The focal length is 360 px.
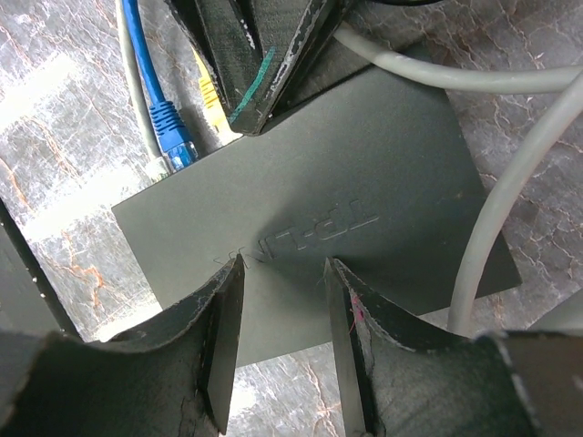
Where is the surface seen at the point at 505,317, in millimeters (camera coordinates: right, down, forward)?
(99, 45, 163)

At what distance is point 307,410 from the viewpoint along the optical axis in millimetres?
203

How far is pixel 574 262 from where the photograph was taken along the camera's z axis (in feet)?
0.49

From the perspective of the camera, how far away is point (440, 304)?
0.14 meters

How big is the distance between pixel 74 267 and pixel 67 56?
0.411ft

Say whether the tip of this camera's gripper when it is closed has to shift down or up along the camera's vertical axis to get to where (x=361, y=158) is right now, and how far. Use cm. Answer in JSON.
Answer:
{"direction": "up", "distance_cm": 4.5}

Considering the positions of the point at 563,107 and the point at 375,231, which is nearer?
the point at 563,107

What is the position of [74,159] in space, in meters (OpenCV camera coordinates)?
(-0.127, -0.035, 0.208)

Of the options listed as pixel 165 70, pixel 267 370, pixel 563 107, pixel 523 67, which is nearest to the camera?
pixel 563 107

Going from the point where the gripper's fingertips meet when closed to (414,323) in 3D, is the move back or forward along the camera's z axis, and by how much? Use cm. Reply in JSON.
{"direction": "back", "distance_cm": 6.7}

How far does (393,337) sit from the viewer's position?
71 mm

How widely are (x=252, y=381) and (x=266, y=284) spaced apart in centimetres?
8.0

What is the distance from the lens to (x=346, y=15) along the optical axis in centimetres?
15.3

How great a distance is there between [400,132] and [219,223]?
87mm

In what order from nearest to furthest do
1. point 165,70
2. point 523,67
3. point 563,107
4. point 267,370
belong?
point 563,107 < point 523,67 < point 165,70 < point 267,370

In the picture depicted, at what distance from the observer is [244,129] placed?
14.3cm

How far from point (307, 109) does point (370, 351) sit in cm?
9.9

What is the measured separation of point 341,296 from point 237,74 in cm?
8.5

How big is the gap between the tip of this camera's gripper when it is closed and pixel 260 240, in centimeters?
2.0

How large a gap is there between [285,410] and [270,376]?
2.3 cm

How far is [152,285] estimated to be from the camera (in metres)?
0.18

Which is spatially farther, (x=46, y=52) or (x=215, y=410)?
(x=46, y=52)

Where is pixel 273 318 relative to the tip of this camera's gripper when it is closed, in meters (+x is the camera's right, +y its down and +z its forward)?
(-0.006, 0.025, 0.017)

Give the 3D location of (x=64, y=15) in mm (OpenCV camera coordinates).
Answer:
(-121, -109, 189)

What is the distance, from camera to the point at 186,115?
183mm

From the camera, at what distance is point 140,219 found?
17.5 cm

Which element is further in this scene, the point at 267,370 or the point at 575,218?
the point at 267,370
